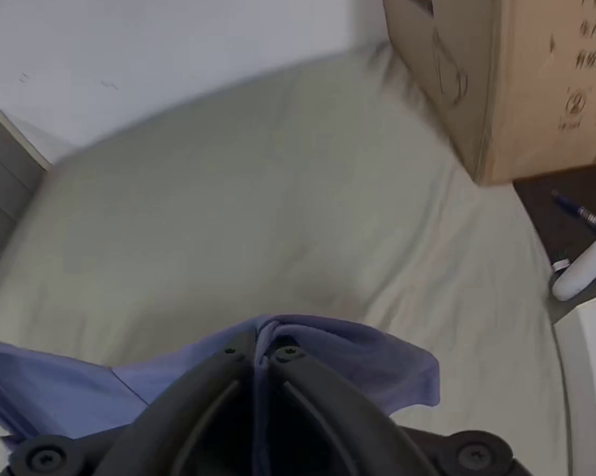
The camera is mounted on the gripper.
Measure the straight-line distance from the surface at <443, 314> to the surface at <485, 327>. around 5.8cm
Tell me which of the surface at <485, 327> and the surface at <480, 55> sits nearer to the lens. the surface at <480, 55>
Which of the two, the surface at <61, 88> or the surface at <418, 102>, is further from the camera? the surface at <61, 88>
